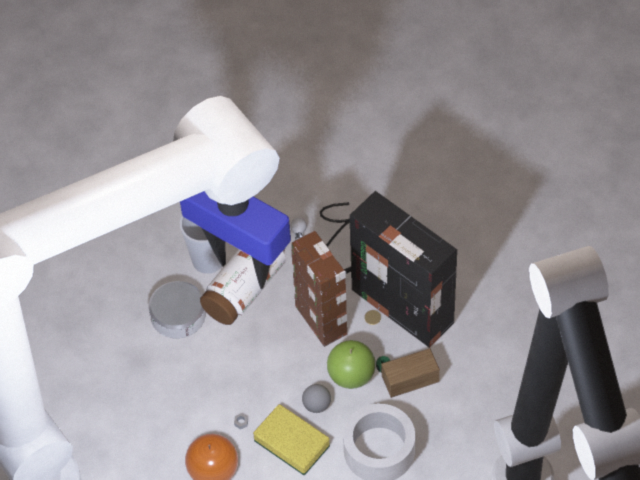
<question>Which of the jar at pixel (235, 288) and the surface at (11, 233) is at the greater distance from the camera?</question>
<answer>the jar at pixel (235, 288)</answer>
<question>Out of the surface at (560, 75) and the surface at (610, 412), which is closer in?</question>
<answer>the surface at (610, 412)</answer>
<question>Say the depth of the box at pixel (403, 268). No need to be exact.</question>
<answer>3.2 m</answer>
<question>Has the surface at (38, 270) got more than 2 m of space between it and the camera? True or false?</question>
<answer>true</answer>
<question>For this image, determine the depth of the surface at (207, 198). No need to be exact.</question>
<answer>3.0 m</answer>
<question>Depth estimate for the surface at (8, 417), please. No need to be exact.</question>
<answer>2.9 m</answer>
<question>Is the surface at (552, 345) in excess of 3.7 m from the lens? True or false?</question>
<answer>false</answer>
